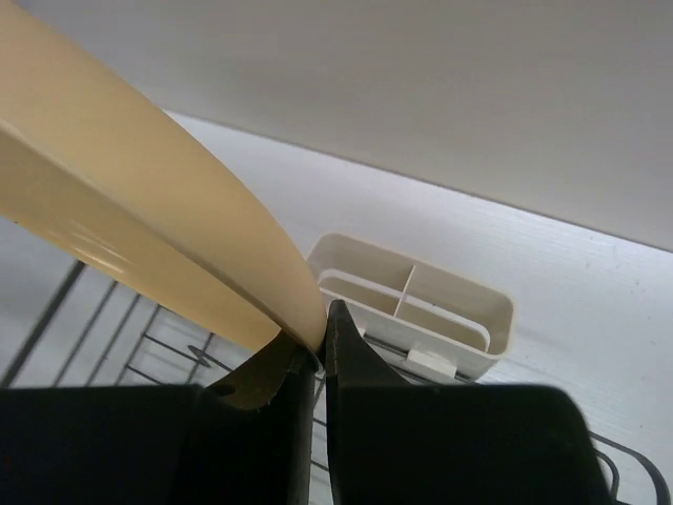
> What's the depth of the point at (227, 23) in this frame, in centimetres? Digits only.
32.1
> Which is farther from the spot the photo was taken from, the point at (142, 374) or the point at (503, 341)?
point at (142, 374)
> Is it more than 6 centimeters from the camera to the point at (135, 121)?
yep
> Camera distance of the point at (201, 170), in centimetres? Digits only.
8.2
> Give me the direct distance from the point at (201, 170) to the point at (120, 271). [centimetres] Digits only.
15.3
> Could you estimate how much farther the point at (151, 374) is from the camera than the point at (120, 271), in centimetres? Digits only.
17.4
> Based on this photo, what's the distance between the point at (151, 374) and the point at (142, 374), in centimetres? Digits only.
0.8
